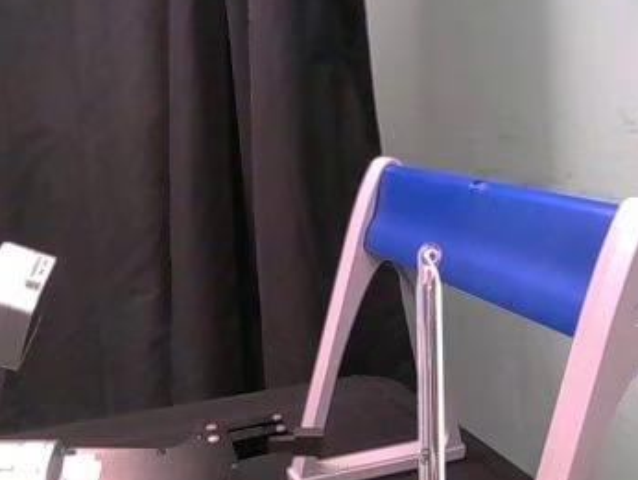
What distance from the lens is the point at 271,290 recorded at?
101.9 centimetres

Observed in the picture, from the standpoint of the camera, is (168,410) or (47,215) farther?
(47,215)

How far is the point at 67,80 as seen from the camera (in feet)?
3.94

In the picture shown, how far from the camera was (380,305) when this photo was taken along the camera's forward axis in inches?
48.48

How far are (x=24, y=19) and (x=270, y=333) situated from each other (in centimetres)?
61.8

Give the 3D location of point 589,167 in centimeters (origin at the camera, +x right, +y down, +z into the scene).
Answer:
(33.9, -9.2, 89.6)

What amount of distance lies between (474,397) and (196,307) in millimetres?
494

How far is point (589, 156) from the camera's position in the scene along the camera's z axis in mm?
895

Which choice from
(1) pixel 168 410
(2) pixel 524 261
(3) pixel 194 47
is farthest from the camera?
(3) pixel 194 47

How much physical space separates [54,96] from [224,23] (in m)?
0.32

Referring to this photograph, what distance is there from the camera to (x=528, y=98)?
100.2cm

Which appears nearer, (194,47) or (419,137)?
(194,47)

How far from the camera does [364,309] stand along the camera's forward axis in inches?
48.48

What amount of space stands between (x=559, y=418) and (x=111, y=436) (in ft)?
1.71

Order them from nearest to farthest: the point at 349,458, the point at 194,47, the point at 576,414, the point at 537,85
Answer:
the point at 576,414
the point at 349,458
the point at 537,85
the point at 194,47

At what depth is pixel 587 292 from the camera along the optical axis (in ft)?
1.14

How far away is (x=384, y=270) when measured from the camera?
122.6 cm

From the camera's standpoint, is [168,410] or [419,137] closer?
[168,410]

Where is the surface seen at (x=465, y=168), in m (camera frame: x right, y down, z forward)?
(0.237, -0.113, 1.169)

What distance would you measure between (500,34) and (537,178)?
21.9 cm

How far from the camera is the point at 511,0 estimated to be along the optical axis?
1.02 metres

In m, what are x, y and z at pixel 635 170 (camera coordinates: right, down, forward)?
(0.366, -0.081, 0.820)

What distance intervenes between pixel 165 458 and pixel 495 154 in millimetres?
801
